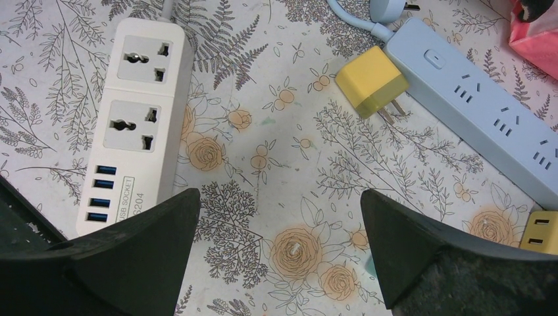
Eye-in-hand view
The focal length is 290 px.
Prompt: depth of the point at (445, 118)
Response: Roughly 24 cm

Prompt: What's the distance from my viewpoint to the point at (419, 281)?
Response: Roughly 9 cm

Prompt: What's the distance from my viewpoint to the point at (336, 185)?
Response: Roughly 24 cm

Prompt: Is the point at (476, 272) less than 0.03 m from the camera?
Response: Nope

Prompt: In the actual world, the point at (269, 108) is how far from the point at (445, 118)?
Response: Roughly 15 cm

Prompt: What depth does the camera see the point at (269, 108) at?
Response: Roughly 24 cm

